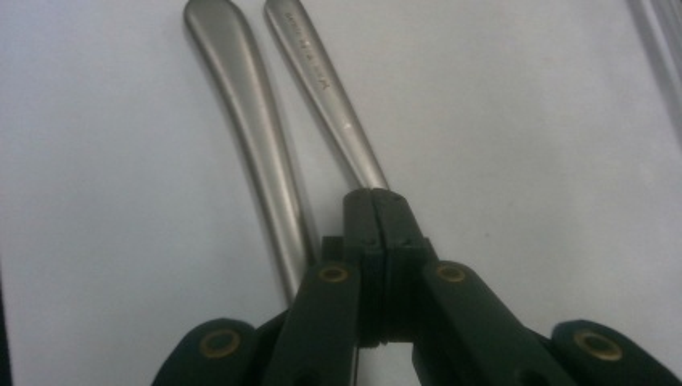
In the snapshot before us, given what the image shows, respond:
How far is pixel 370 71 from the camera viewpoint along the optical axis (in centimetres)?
12.1

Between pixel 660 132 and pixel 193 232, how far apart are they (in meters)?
0.174

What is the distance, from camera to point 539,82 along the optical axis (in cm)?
13.0

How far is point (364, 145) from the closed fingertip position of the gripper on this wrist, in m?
0.022

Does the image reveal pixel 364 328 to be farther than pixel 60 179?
No

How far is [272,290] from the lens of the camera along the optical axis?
104 mm

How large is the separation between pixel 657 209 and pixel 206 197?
16.0 cm

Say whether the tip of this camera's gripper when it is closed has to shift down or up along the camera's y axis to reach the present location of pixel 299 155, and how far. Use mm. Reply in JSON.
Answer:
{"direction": "up", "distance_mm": 19}

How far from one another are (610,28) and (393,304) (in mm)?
146

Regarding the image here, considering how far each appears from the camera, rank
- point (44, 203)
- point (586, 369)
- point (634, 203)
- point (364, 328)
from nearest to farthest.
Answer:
point (586, 369) → point (364, 328) → point (44, 203) → point (634, 203)

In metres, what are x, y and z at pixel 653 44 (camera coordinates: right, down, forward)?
(0.127, -0.060, 0.141)

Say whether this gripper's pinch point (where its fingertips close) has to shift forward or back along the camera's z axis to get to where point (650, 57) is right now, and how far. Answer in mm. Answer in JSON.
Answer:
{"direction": "forward", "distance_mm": 27}

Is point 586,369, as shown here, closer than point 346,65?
Yes

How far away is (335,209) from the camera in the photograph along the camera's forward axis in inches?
4.33

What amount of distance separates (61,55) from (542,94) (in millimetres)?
163

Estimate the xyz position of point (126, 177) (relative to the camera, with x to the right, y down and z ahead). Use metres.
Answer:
(-0.064, -0.005, 0.104)

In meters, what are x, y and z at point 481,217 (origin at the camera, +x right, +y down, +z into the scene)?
(0.048, 0.008, 0.118)

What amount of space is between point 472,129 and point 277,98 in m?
0.068

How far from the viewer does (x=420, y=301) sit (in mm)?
72

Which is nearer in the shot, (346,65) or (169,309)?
(169,309)

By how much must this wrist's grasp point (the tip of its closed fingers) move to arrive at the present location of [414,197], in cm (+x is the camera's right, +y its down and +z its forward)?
(1.6, -0.5, 0.3)

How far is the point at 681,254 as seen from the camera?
0.418 ft

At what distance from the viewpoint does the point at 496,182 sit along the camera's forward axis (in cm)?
12.1

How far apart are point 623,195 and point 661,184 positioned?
0.018 m

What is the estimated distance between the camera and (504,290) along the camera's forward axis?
11.5cm

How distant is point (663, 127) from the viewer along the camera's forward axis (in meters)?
0.135

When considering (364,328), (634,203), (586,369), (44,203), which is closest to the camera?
(586,369)
